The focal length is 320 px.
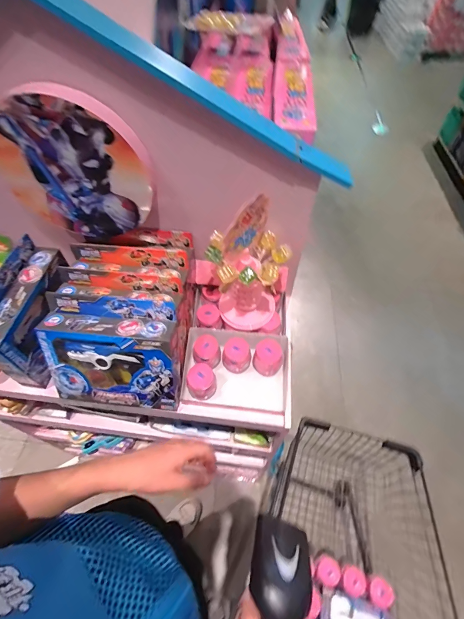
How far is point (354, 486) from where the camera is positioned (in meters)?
1.310

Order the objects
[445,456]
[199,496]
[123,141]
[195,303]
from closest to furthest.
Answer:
1. [123,141]
2. [195,303]
3. [199,496]
4. [445,456]

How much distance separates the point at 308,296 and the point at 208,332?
1554 mm

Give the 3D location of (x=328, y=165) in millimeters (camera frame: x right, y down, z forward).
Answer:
(164, -249, 545)

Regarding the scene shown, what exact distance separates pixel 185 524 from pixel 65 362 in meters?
1.017

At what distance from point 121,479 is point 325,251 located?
7.053ft

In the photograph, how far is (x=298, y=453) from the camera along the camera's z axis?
3.787 feet

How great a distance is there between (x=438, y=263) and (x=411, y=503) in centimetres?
186.6

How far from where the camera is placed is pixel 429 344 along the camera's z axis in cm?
199.6

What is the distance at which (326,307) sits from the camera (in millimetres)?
2176

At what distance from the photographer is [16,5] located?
35.1cm

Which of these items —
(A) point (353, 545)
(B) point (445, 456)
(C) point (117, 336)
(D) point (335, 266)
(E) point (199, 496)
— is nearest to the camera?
(C) point (117, 336)

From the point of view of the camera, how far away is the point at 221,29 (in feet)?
2.282

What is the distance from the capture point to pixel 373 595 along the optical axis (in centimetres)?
91.2

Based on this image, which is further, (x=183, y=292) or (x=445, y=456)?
(x=445, y=456)

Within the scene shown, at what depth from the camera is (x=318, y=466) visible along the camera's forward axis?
114.1cm

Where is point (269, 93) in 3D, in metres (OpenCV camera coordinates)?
(0.070, -0.415, 0.591)

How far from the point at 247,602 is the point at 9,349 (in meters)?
0.573

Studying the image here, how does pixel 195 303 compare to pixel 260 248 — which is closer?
pixel 260 248

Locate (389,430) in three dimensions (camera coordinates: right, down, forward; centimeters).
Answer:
(80.4, 61.5, 173.3)

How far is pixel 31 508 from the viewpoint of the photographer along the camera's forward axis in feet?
1.335

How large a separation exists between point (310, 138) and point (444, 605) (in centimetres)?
97.3

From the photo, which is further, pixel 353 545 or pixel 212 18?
pixel 353 545
